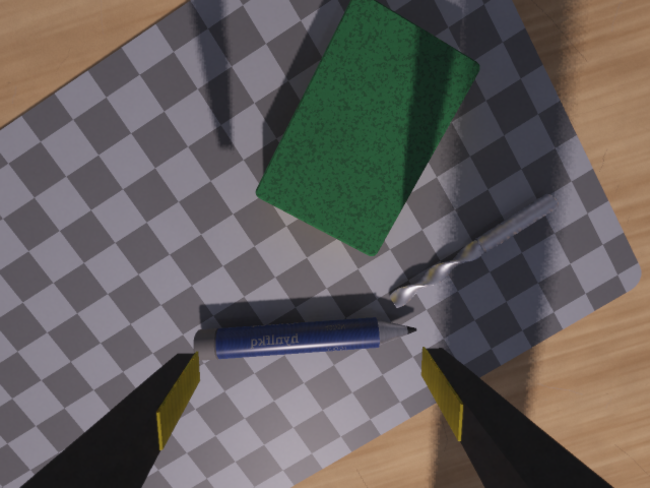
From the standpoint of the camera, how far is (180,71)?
0.206 meters

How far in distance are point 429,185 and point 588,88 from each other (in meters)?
0.106

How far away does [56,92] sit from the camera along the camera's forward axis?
0.682ft

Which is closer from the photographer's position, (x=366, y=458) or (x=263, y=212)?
(x=263, y=212)

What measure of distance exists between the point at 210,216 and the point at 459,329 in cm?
16.7

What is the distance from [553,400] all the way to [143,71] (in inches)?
12.60

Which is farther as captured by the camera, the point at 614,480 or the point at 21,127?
the point at 614,480

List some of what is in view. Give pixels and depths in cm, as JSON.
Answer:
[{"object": "marker", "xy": [296, 338], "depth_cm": 21.5}, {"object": "sponge", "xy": [367, 125], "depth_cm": 18.1}]

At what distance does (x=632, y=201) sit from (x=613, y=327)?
0.080 metres

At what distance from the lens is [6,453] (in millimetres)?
239

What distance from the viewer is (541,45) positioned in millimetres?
212

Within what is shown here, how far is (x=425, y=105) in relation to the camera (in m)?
0.181

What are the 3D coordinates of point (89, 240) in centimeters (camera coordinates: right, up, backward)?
(-13.6, 0.2, -21.9)

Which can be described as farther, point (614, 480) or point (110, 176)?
point (614, 480)

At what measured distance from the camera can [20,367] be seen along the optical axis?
230mm

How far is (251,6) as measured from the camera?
20.2cm

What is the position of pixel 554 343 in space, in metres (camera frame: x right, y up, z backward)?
(0.147, -0.064, -0.243)

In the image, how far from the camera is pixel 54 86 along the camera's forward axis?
0.207 m
